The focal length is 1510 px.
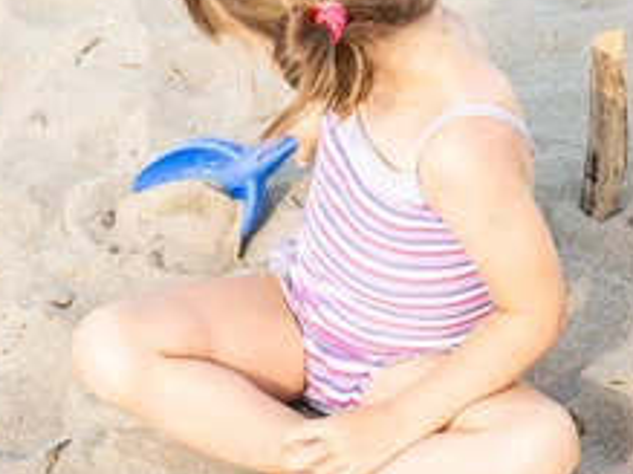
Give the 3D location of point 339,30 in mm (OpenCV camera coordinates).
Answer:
(34, -301, 2196)

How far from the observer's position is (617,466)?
257 cm

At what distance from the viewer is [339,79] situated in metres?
2.27

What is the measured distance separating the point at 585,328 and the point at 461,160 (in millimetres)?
663

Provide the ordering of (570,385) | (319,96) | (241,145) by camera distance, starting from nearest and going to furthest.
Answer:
(319,96) < (570,385) < (241,145)

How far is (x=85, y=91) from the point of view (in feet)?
11.6

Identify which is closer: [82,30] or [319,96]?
[319,96]

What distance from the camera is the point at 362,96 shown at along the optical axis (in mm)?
2339

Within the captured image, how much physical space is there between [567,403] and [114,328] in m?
0.81

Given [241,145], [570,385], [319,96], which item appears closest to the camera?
[319,96]

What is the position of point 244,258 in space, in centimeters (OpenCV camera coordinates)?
(-15, 4, 316)

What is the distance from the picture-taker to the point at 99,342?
2.56 m

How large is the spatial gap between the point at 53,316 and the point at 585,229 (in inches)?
42.0

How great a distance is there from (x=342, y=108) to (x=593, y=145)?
77 centimetres

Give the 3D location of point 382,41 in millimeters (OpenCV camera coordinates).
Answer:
(104, -306, 2359)

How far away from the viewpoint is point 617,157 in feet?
9.58

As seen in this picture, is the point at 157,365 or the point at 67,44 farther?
the point at 67,44

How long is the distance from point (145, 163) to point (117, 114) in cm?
21

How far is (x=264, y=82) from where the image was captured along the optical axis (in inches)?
140

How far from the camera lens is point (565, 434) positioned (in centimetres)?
238

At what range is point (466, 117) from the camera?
232 centimetres

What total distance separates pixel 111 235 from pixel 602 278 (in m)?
1.02

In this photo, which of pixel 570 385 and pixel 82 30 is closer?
pixel 570 385
